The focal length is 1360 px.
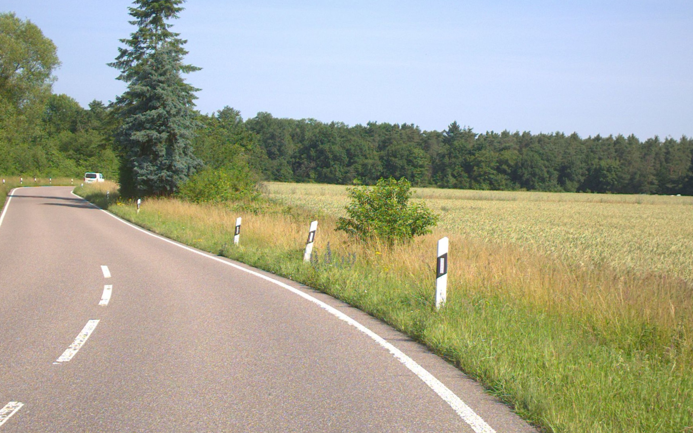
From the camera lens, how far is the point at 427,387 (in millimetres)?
10384

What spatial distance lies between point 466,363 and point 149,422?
360 centimetres

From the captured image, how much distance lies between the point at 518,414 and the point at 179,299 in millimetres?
10281

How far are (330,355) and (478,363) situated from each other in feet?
5.71

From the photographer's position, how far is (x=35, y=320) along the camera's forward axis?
16019mm

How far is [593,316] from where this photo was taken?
1521 centimetres

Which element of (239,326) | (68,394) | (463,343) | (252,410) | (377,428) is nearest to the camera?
(377,428)

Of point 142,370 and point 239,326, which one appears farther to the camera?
point 239,326

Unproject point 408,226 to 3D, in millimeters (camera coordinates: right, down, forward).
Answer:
(1319, 220, 28793)

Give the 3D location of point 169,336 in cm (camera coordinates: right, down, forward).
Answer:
(-183, 123, 1405)

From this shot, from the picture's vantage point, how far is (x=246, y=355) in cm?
1257

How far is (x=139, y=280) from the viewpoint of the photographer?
2273 centimetres

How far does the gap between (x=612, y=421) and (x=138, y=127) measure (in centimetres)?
7186

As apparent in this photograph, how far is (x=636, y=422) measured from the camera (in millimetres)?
8325

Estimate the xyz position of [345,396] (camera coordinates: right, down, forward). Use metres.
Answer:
(-0.01, 1.31, 9.97)

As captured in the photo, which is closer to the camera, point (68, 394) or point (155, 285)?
point (68, 394)

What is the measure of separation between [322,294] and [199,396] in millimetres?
9646

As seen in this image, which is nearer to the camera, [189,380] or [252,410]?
[252,410]

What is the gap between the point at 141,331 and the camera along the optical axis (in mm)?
14813

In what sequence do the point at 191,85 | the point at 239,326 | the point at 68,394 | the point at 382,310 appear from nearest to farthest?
the point at 68,394 → the point at 239,326 → the point at 382,310 → the point at 191,85

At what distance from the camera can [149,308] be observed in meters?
17.4

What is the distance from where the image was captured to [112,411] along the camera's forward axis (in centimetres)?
937

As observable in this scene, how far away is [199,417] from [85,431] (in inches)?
33.2
